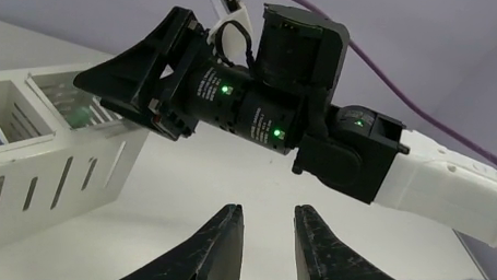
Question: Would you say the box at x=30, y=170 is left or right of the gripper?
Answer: Left

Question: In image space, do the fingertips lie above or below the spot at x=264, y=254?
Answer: Above

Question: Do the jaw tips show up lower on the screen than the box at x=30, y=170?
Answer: Yes

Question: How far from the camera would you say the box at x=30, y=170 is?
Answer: 35.9 cm

